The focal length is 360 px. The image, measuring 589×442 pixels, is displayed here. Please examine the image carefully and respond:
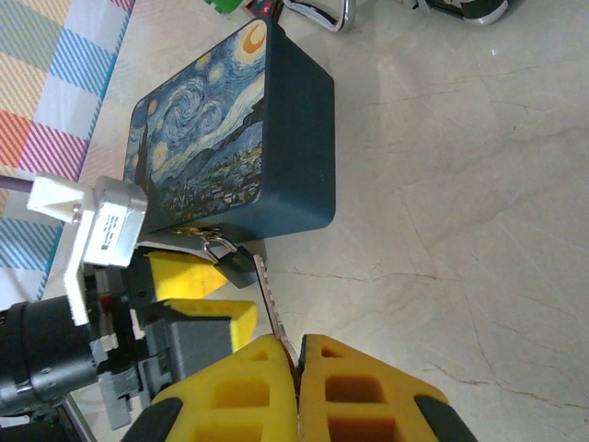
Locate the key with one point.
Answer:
[267,298]

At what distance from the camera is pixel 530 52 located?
0.190m

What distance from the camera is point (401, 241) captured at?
215 mm

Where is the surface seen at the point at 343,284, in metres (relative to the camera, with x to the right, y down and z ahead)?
(0.035, 0.040, 0.234)

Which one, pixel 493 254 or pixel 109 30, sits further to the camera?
pixel 109 30

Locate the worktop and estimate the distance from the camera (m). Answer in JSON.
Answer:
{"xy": [460, 230], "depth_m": 0.194}

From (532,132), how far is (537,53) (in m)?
0.044

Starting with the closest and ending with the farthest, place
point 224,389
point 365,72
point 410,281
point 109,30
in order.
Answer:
point 224,389
point 410,281
point 365,72
point 109,30

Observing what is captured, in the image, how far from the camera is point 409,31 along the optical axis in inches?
9.55

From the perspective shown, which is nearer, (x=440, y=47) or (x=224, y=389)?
(x=224, y=389)

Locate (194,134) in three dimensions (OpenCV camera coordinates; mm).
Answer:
(-66, -60, 248)

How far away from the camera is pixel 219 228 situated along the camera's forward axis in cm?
25.1

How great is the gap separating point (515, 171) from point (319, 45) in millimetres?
189

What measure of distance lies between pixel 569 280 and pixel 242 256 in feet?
0.643

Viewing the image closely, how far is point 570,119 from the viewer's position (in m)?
0.172

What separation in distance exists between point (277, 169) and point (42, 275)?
0.671 m

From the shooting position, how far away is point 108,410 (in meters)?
0.188

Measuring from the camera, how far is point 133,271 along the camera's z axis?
0.824 feet

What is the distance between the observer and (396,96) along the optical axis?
0.784 feet

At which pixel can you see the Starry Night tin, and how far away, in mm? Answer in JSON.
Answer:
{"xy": [221, 137], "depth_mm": 226}
